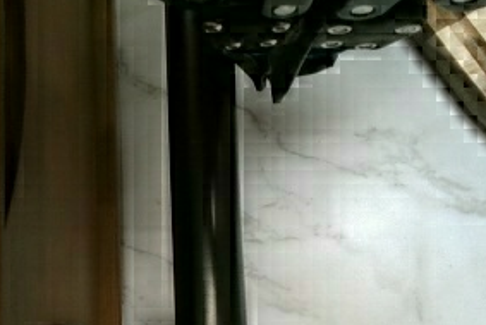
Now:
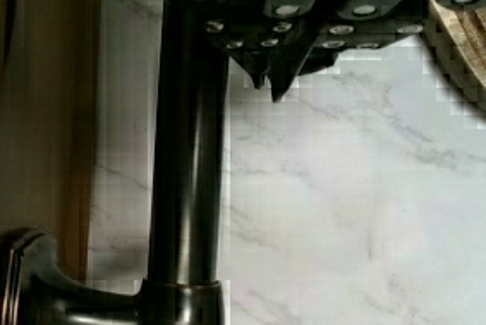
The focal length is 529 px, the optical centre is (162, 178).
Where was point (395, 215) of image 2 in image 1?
[443, 272]
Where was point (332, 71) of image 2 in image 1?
[352, 127]
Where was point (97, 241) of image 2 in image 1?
[131, 324]
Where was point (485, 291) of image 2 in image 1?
out of view
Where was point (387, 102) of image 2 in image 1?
[416, 154]
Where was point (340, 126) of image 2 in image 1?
[370, 183]
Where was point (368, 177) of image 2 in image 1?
[407, 234]
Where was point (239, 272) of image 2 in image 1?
out of view
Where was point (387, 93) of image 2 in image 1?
[415, 145]
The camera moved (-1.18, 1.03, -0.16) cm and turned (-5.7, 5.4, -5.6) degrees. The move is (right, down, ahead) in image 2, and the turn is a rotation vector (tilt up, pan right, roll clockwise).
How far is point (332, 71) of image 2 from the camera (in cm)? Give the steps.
Match in image 1: (352, 127)
Lens distortion: small
With the camera's turn undone = (352, 127) rotated by (5.7, -5.4, 5.6) degrees = (306, 92)
Shift in x = 306 - 332 = -26 px
Pixels from centre = 306 - 162 = 144 px
Depth = (focal length * move right - pixels from centre * move ahead) / shift = (529 * (-1.18) - 144 * (-0.16)) / (-26) = (-624.22 - (-23.04)) / (-26) = -601.18 / (-26) = 23.1 cm
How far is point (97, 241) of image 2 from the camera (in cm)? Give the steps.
Match in image 1: (131, 324)
Lens distortion: small
With the camera's turn undone = (131, 324) rotated by (5.7, -5.4, 5.6) degrees = (70, 264)
Shift in x = 70 - 97 = -27 px
Pixels from centre = 70 - 162 = -92 px
Depth = (focal length * move right - pixels from centre * move ahead) / shift = (529 * (-1.18) - (-92) * (-0.16)) / (-27) = (-624.22 - 14.72) / (-27) = -638.94 / (-27) = 23.7 cm
